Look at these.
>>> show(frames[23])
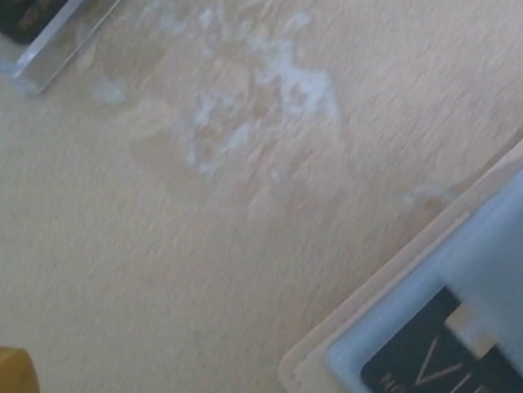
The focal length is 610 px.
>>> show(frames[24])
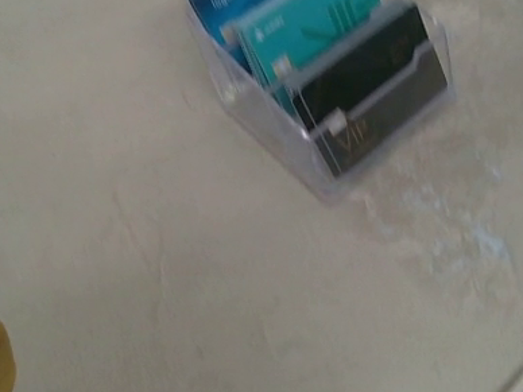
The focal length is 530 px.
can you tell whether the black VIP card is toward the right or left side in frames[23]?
right
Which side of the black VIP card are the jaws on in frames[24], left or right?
left
